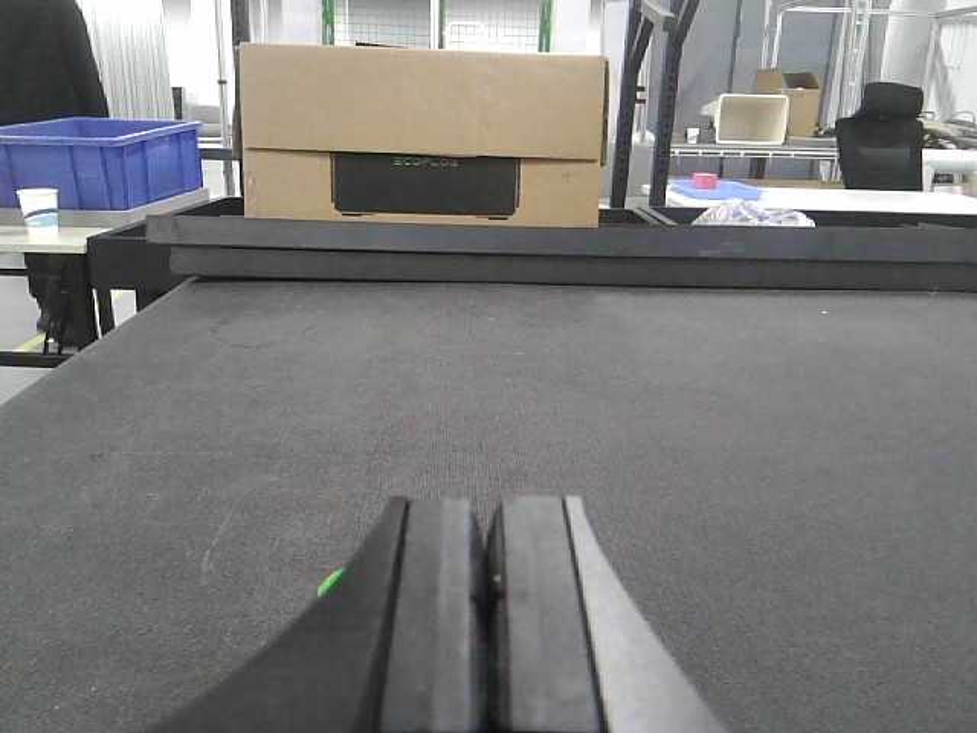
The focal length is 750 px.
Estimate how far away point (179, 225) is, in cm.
94.8
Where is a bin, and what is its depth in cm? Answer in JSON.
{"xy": [99, 161], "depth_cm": 146.7}
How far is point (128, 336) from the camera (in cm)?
75.9
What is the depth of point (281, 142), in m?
0.947
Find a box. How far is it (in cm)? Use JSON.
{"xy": [420, 132], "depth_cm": 94.6}
